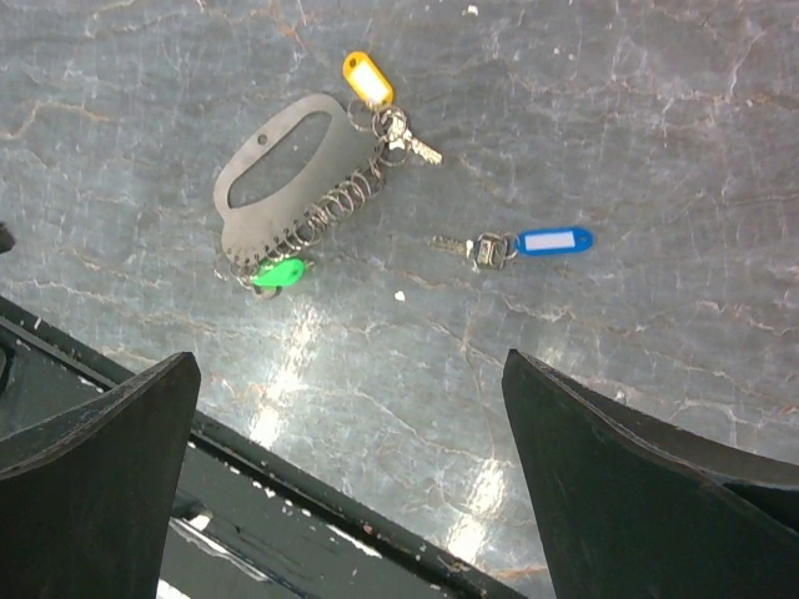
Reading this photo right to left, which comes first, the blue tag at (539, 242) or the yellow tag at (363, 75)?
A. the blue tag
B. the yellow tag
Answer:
A.
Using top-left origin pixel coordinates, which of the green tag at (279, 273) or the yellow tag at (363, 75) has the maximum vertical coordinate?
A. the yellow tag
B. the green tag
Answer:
B.
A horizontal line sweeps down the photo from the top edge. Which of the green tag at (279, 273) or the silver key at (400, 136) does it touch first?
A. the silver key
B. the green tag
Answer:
A.
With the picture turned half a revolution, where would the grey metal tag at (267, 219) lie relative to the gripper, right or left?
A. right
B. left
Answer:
A.
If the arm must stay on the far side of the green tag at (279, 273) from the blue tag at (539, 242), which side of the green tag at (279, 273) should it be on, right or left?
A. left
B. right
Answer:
A.
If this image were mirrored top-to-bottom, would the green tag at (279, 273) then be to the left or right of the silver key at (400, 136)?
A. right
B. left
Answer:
B.
